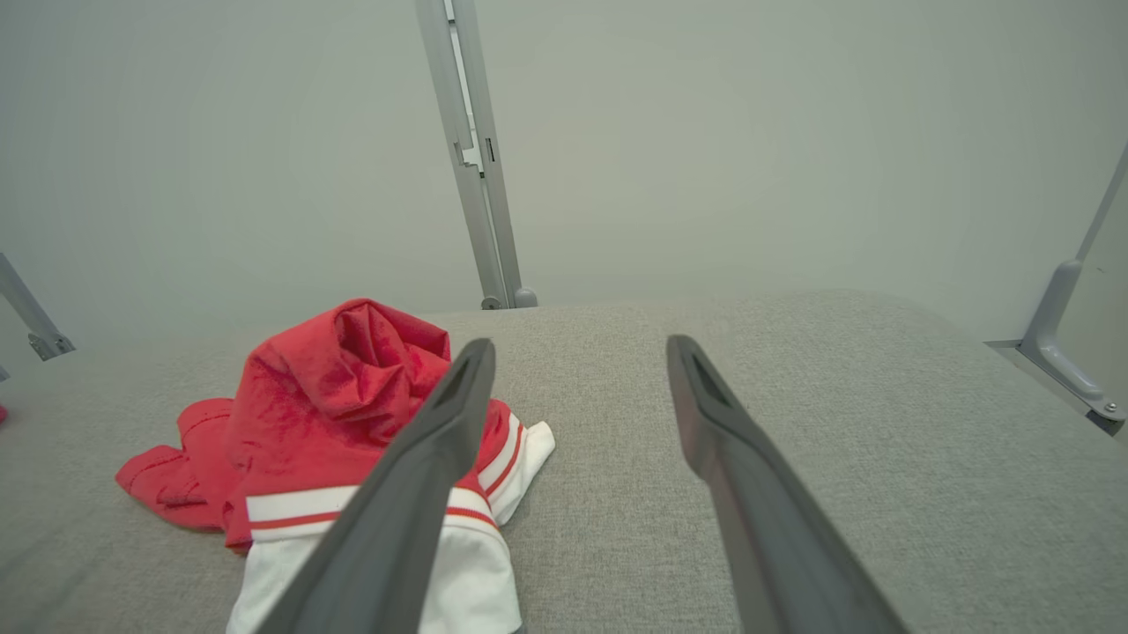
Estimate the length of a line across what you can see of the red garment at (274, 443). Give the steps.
Actual size ≈ 18.7 cm
Edge pixels: (181, 525), (418, 319)
Size in pixels = sqrt((418 - 181)^2 + (525 - 319)^2) = 314 px
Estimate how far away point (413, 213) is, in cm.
71.9
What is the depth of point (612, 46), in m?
0.596
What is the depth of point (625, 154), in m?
0.666
